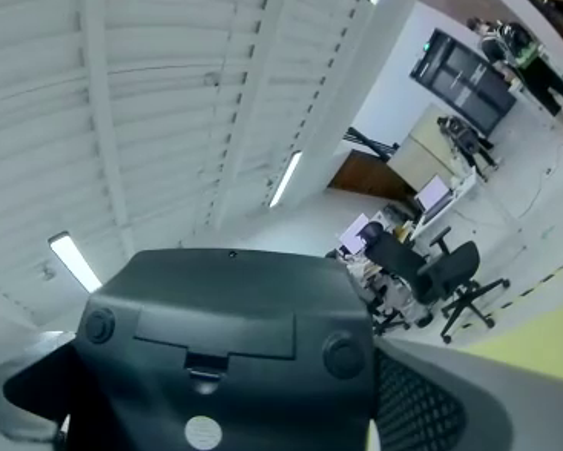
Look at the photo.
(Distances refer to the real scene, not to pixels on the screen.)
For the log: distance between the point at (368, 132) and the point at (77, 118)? Roughly 7.34 meters in a straight line.
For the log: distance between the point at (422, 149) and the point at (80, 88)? Roughly 6.25 meters in a straight line.
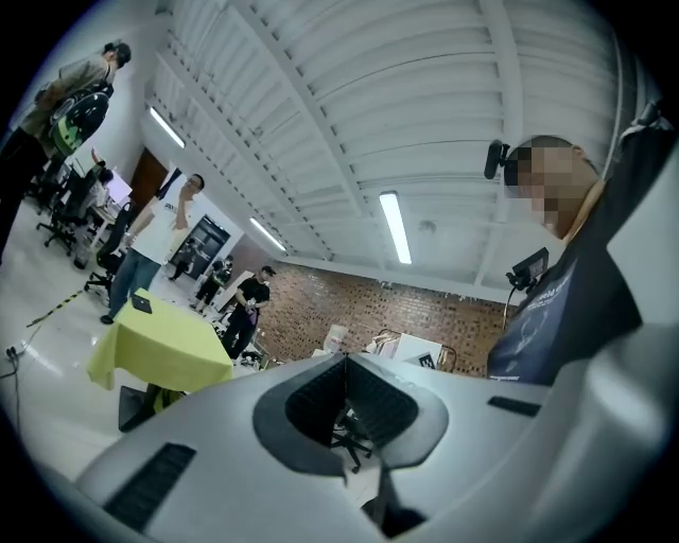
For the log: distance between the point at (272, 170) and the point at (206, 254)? Roughly 7.45 meters in a straight line.
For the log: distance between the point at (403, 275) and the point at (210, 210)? Roughly 9.16 meters in a straight line.
